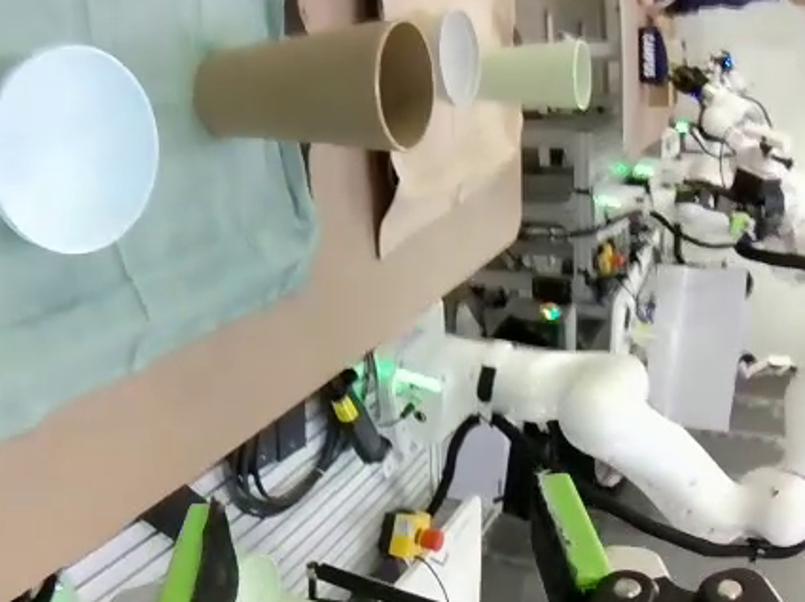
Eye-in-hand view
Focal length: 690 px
To grasp the cup at x=355, y=86, the gripper must open about 0.073 metres.
The range from the camera to the cup at x=355, y=86 is 0.435 metres.
